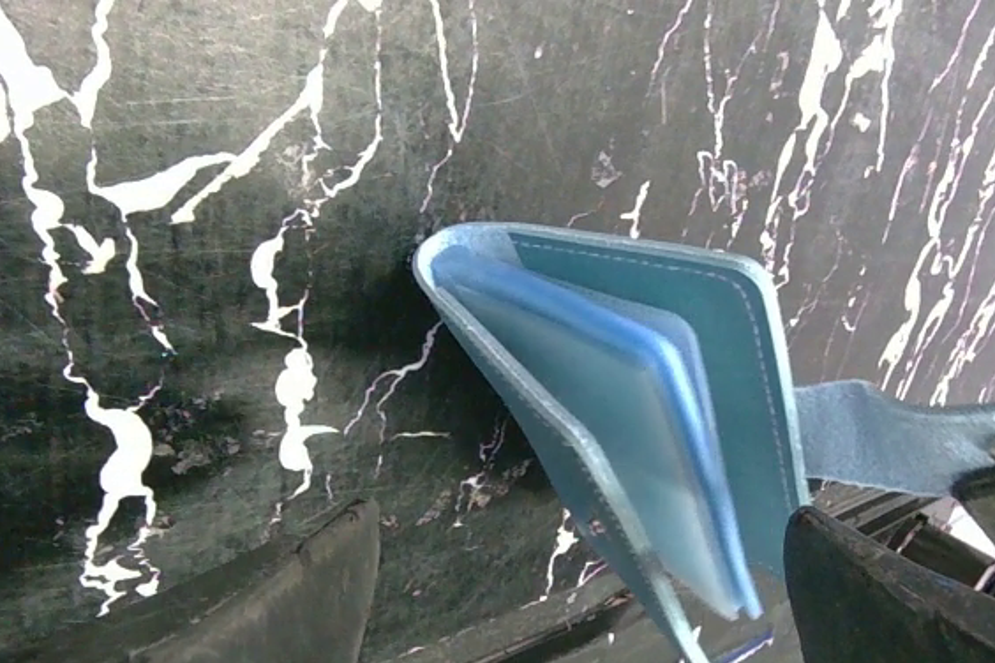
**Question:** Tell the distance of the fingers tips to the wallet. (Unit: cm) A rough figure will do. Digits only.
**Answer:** 4

